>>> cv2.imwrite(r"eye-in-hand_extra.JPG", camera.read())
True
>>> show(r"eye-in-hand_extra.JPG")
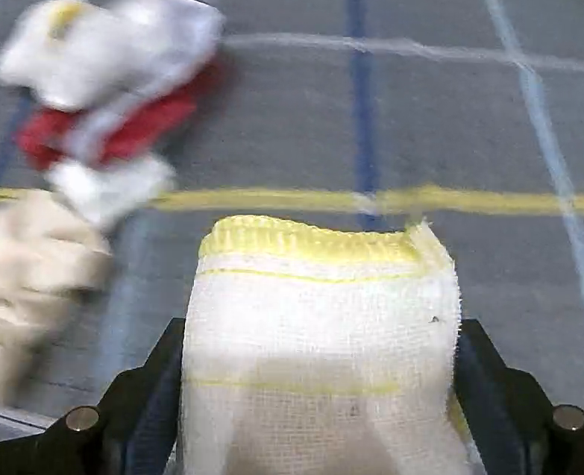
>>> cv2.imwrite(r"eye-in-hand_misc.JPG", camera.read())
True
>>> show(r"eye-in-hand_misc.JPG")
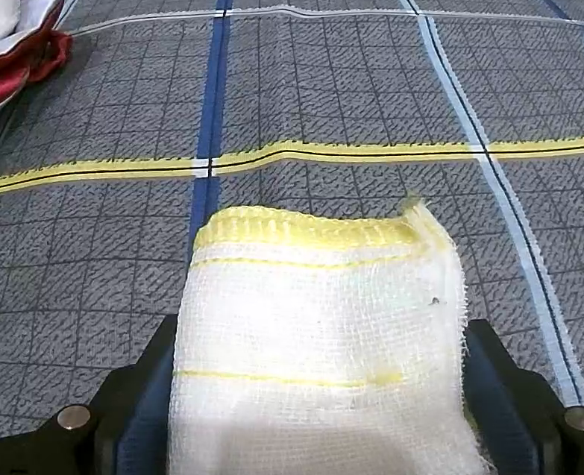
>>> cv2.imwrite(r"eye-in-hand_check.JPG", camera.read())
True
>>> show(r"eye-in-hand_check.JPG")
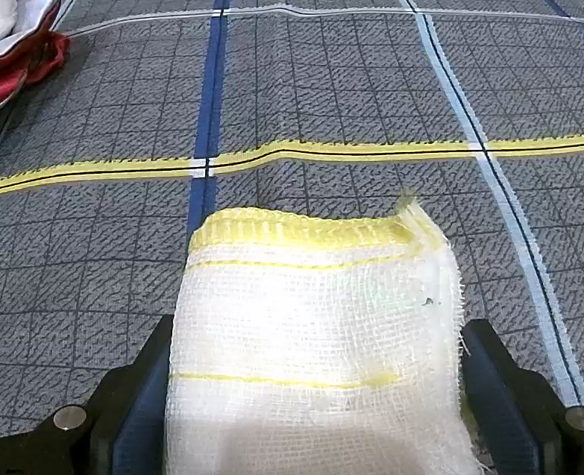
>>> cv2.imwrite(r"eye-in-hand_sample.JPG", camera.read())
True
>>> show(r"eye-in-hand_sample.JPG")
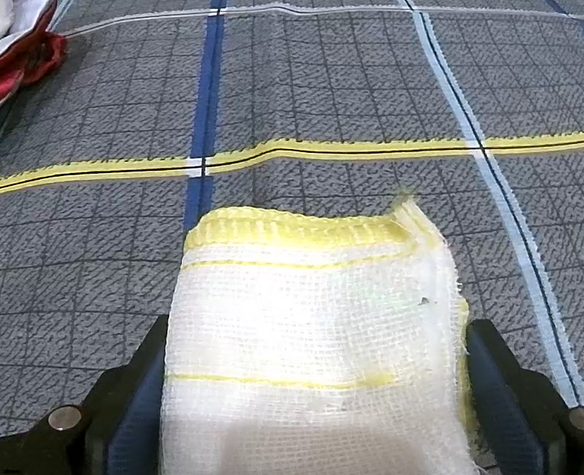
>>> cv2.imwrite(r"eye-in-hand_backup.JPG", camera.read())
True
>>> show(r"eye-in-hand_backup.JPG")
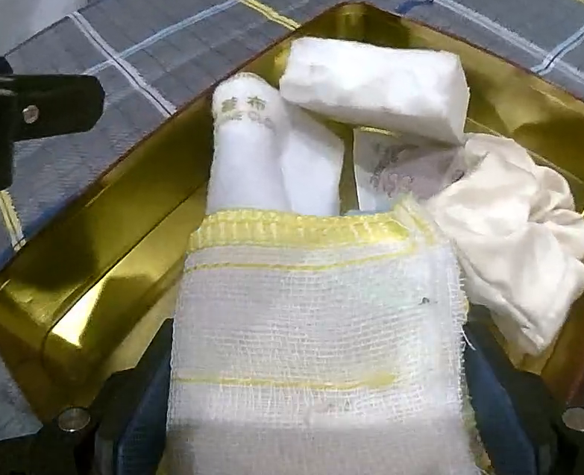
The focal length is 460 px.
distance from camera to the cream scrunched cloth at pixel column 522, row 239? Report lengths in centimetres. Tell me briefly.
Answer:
It's roughly 13.0 centimeters from the lens.
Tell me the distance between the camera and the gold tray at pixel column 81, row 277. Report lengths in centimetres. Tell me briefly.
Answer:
Maybe 18.4 centimeters.
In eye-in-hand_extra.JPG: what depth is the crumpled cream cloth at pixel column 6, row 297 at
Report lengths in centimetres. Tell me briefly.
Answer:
Depth: 15.6 centimeters.
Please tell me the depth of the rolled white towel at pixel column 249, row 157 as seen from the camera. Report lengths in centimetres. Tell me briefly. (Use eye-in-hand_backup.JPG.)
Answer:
Its depth is about 16.6 centimeters.
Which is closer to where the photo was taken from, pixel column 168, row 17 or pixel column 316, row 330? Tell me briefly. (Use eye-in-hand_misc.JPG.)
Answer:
The nearer one is pixel column 316, row 330.
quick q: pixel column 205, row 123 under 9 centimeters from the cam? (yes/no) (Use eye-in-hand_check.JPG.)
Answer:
No
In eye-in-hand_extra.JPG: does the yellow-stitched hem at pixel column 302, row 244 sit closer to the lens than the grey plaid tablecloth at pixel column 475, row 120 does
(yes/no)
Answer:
Yes
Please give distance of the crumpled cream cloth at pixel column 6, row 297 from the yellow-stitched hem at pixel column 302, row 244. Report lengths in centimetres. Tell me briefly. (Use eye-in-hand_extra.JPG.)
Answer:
The distance is about 12.8 centimeters.
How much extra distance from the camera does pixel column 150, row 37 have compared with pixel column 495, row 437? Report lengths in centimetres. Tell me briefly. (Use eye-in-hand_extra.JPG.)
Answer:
Pixel column 150, row 37 is 11.3 centimeters farther back.
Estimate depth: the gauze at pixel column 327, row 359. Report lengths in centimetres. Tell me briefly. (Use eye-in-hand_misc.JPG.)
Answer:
9.2 centimeters or so.
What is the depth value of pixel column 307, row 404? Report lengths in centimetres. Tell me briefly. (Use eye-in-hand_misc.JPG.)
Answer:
About 8.7 centimeters.
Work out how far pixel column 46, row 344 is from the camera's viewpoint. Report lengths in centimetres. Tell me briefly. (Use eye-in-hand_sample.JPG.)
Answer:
Roughly 11.9 centimeters from the viewpoint.
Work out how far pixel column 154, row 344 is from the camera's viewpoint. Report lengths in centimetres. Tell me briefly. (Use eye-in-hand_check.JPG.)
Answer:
Its depth is about 9.7 centimeters.
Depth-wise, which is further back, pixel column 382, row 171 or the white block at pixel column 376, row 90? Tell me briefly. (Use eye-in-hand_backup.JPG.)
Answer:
Pixel column 382, row 171 is farther.
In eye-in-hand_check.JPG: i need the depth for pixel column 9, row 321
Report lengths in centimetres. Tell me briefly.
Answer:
Roughly 12.3 centimeters.
